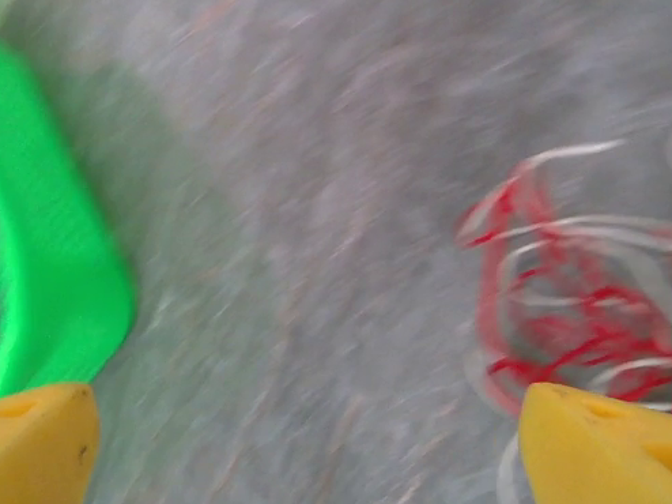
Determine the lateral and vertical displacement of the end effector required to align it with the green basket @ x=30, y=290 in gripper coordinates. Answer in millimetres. You'd move 128 millimetres to the left and 69 millimetres down.
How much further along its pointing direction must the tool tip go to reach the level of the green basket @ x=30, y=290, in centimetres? Estimated 13.4 centimetres.
